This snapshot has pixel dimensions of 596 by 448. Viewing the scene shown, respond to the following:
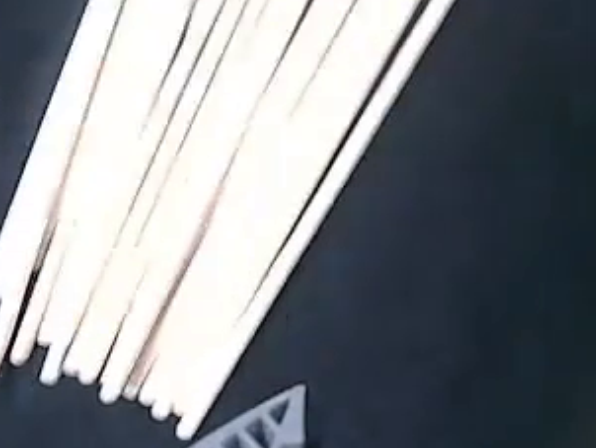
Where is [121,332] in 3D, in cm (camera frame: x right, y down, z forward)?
(-5.4, 3.3, 27.5)

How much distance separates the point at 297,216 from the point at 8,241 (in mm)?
93

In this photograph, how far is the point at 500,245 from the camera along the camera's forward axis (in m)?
0.259

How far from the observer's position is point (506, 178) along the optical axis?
26.0cm

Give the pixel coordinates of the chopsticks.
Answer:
[245,105]

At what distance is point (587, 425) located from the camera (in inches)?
9.79

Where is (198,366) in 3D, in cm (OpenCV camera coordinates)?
(-3.0, 4.3, 27.3)

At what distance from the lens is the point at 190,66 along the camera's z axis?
0.280m

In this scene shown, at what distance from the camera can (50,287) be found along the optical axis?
11.23 inches

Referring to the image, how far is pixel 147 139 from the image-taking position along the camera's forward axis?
280 mm

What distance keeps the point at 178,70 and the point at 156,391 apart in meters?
0.099

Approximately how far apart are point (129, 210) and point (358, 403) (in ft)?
0.301

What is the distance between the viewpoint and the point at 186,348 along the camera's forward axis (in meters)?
0.274

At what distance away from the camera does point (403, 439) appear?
259mm

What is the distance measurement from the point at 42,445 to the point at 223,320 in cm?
7.0
